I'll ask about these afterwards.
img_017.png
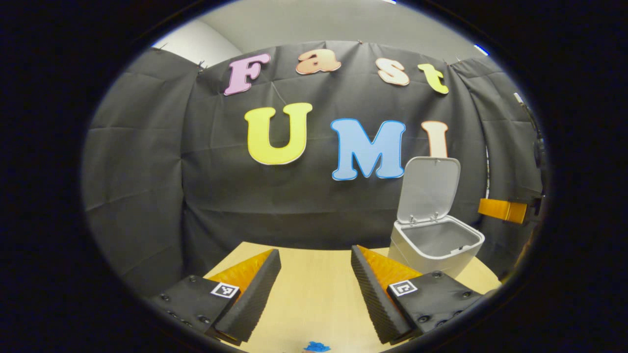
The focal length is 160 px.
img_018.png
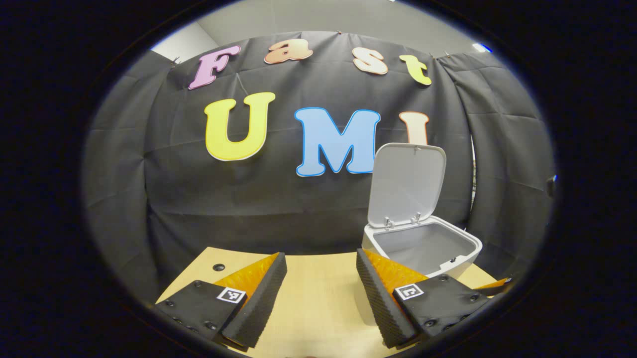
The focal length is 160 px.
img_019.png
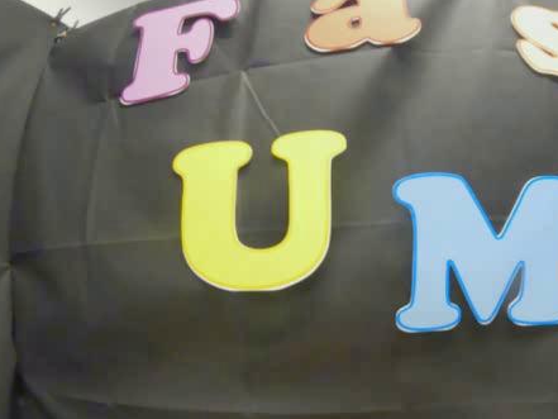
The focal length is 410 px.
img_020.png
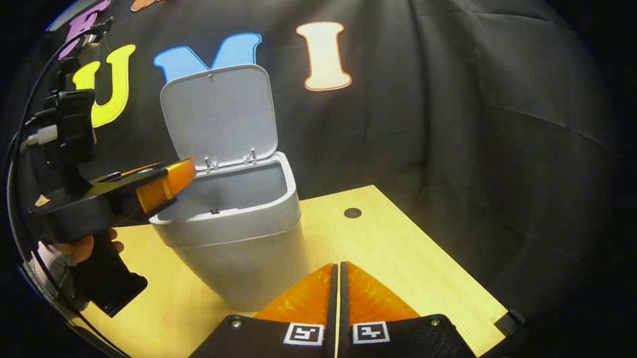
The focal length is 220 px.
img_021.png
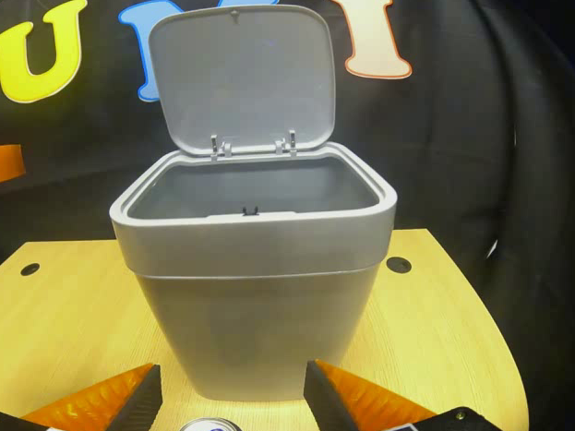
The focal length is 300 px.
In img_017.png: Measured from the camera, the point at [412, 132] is 759 millimeters away.
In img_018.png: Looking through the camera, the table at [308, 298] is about 388 millimeters away.
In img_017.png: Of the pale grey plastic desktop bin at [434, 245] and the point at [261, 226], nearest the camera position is the pale grey plastic desktop bin at [434, 245].
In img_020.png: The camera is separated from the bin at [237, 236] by 226 millimeters.
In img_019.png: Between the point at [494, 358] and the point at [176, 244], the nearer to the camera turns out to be the point at [494, 358].
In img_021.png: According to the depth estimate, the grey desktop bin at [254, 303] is 188 millimeters from the camera.
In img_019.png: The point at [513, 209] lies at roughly 738 millimeters from the camera.
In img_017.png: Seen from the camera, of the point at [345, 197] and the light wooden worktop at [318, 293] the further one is the point at [345, 197].
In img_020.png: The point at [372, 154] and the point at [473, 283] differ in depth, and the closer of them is the point at [473, 283].
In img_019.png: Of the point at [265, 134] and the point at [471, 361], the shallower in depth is the point at [471, 361].
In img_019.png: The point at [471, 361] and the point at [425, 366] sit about 95 millimeters from each other.
